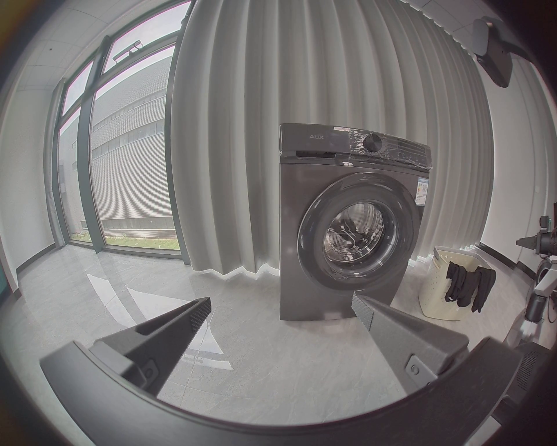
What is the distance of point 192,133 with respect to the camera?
0.748 m

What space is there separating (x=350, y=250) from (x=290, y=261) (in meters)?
0.284

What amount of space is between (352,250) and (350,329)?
15.91 inches

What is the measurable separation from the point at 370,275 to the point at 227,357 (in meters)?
0.685

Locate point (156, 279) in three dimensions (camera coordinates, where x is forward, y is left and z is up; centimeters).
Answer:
(91.3, 92.0, -43.1)

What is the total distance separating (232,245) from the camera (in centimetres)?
98.9

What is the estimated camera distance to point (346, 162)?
425 millimetres

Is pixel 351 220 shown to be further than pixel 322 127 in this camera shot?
Yes

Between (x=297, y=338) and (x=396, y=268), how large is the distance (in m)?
0.527

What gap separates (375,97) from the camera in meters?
0.656

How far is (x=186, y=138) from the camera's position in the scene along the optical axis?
2.469 feet

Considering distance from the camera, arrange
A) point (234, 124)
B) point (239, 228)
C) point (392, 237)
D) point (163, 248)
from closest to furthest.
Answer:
point (392, 237) < point (234, 124) < point (239, 228) < point (163, 248)

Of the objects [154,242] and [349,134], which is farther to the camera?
[154,242]

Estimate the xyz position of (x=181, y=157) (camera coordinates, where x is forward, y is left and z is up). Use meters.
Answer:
(0.776, 0.586, 0.397)

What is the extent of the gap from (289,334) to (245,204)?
2.377 ft

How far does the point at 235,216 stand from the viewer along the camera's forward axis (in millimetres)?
943

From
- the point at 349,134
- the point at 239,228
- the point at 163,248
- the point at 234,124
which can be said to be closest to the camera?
the point at 349,134

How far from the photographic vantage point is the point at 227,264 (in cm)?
100.5

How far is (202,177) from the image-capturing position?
0.821 m

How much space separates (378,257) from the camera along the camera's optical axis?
1.789 ft

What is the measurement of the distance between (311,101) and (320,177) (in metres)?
0.623

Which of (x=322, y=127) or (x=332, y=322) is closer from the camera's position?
(x=322, y=127)

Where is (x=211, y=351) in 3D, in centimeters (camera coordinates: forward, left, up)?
(49.8, 29.2, -56.1)
